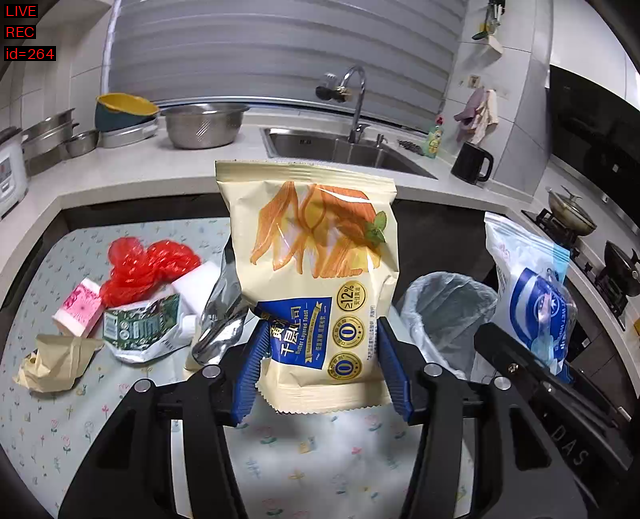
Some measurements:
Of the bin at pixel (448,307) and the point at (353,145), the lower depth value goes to the bin at pixel (448,307).
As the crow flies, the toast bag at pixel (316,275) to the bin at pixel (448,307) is 46.7cm.
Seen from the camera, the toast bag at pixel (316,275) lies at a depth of 12.3cm.
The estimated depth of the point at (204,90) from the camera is 76.1cm.
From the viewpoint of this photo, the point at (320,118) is 96.7cm away.
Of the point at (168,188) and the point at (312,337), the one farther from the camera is the point at (168,188).
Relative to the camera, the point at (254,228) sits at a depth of 12.0cm.
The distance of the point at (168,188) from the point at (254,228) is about 44.4cm.
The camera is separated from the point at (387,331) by 10.8cm.
